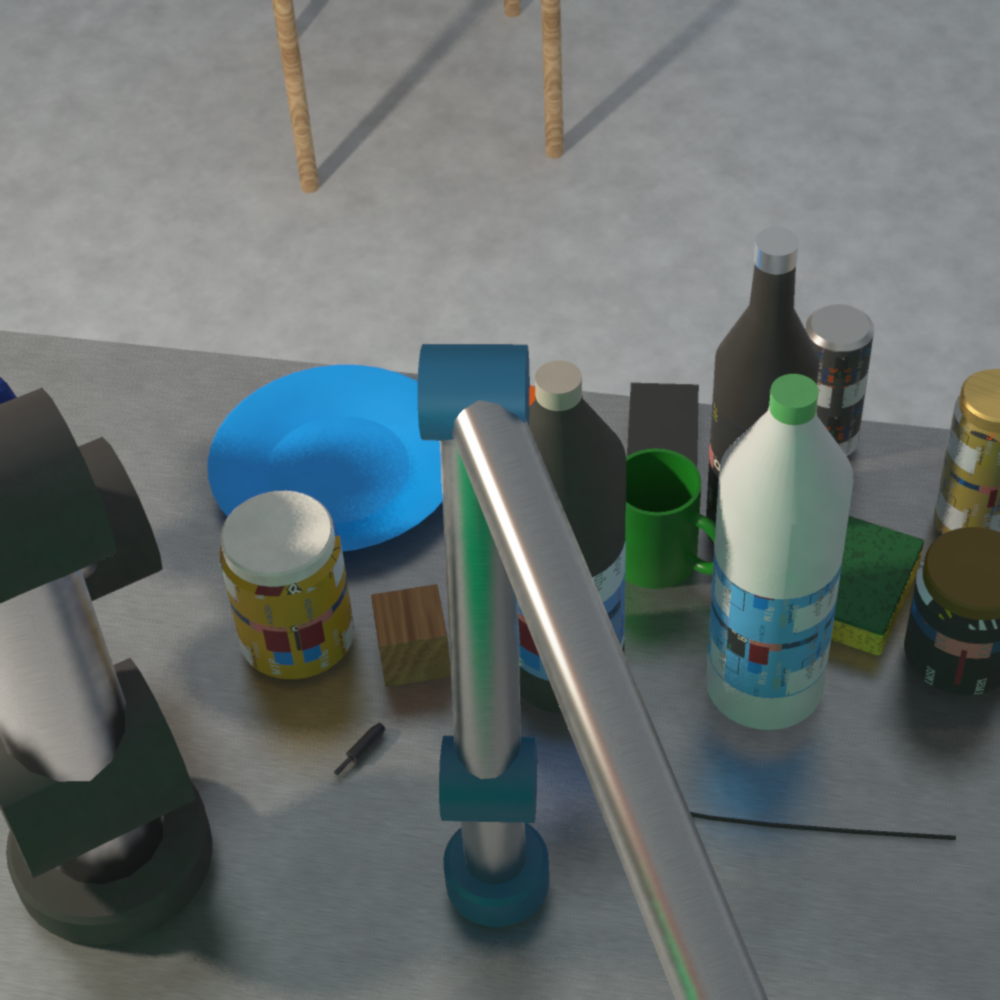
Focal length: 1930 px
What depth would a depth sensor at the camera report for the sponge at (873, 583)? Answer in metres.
1.47 m
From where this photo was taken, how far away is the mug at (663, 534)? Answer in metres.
1.46 m
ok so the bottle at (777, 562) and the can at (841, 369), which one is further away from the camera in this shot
The can
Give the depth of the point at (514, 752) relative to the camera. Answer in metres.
1.22 m
